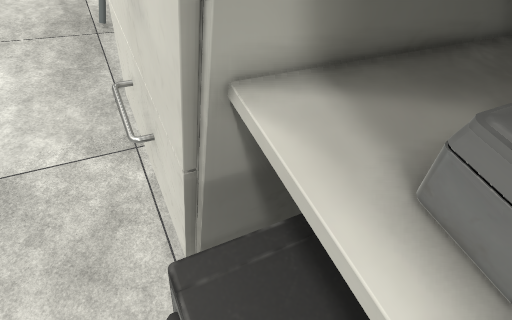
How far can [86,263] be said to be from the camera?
0.65m

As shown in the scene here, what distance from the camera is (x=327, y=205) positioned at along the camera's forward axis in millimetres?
220

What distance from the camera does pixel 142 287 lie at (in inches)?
25.00

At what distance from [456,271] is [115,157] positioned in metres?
0.80

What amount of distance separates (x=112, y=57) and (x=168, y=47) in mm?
932

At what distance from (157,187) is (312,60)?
58.1cm

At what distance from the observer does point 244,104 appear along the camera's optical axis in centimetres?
27.7

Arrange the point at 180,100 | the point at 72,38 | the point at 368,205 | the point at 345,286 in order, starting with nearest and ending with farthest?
the point at 368,205 → the point at 345,286 → the point at 180,100 → the point at 72,38

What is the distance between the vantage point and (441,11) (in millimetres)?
359

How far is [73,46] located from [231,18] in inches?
43.14

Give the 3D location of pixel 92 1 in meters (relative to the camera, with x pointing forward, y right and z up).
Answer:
(1.328, -0.680, 0.659)

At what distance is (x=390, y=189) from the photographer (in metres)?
0.24

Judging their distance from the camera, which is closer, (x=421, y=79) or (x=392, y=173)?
(x=392, y=173)

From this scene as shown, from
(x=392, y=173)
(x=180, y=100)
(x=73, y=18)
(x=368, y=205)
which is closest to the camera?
(x=368, y=205)

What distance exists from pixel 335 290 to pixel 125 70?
64.6 centimetres

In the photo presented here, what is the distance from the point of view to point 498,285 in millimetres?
194

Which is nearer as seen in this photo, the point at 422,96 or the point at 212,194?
the point at 422,96

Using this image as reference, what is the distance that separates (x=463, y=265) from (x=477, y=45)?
35.7 cm

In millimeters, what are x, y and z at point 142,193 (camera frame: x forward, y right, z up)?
(773, -275, -81)

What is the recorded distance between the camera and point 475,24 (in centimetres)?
41.0

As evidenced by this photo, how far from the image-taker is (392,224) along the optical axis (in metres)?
0.22

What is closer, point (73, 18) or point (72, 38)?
point (72, 38)

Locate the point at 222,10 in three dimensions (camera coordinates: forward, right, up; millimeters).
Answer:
(240, -25, 112)
